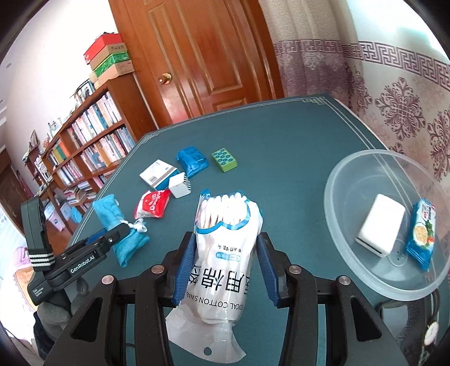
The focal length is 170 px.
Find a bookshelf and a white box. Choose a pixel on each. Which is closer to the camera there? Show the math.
Bookshelf: at (122, 89), depth ≈ 73.2 cm
White box: at (179, 183), depth ≈ 29.2 cm
Depths: 29.2 < 73.2
Answer: white box
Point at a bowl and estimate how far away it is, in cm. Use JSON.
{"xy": [368, 173], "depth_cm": 20.2}
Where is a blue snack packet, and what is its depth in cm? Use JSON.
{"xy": [191, 159], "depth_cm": 35.0}
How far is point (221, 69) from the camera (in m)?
0.767
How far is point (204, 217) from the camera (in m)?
0.119
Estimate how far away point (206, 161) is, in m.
0.351
